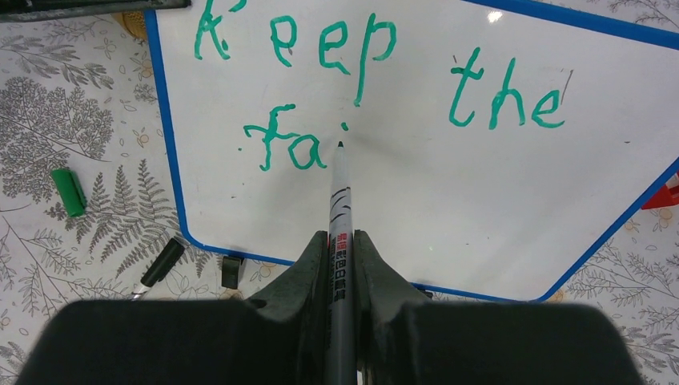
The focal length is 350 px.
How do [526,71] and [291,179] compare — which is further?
[291,179]

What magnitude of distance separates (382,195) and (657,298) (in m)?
0.30

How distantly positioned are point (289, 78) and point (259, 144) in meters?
0.05

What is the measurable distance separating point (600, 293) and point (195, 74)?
0.38 m

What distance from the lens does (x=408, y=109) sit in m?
0.19

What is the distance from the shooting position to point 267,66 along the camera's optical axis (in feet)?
0.59

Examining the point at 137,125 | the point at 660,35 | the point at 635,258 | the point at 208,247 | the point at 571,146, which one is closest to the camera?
the point at 660,35

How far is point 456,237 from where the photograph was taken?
24.9cm

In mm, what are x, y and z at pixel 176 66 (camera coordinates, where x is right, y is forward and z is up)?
(-88, 182, 68)

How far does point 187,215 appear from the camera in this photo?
0.25 meters

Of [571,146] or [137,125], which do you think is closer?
[571,146]

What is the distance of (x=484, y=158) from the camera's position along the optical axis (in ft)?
0.68

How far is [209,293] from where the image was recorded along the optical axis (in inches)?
11.40

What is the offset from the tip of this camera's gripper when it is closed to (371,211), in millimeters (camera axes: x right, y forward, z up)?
(20, 90, 8)

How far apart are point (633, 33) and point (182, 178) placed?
0.854 feet

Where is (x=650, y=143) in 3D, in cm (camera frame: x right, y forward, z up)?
(17.3, 19.2, 2.9)

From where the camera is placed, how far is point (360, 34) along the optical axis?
167mm

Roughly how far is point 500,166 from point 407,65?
0.09m

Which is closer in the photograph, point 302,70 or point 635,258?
point 302,70

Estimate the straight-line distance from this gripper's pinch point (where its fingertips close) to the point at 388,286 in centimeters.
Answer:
6.5

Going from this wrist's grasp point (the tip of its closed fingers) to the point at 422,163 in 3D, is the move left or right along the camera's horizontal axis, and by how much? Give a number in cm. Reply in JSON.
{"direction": "right", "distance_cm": 4.9}

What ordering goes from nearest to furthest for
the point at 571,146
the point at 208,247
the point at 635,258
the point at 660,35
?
the point at 660,35 → the point at 571,146 → the point at 208,247 → the point at 635,258

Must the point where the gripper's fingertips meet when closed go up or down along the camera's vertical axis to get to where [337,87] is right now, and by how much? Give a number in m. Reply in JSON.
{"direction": "up", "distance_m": 0.076}

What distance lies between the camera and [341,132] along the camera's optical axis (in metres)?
0.20

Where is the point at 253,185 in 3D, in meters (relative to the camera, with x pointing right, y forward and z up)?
(-0.060, 0.232, 0.007)

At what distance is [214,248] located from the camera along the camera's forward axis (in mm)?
274

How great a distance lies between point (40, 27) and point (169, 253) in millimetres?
243
